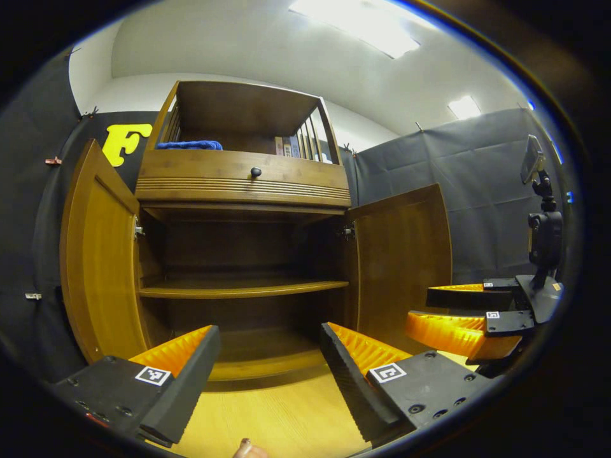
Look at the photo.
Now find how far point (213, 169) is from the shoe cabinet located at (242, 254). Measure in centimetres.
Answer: 40.0
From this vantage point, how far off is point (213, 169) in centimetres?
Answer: 40.0
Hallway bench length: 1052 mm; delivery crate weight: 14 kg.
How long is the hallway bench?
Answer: The hallway bench is 1052 mm long.
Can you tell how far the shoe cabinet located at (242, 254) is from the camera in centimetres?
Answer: 70.3
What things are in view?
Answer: There is a wooden cabinet with open doors, a folded blue item, some books, a yellow letter, dark curtains, ceiling lights and grippers with orange pads.
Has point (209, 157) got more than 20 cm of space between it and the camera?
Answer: yep
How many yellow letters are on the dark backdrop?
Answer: There is one yellow letter on the dark backdrop.
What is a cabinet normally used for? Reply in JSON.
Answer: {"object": "cabinet", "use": "storing things"}
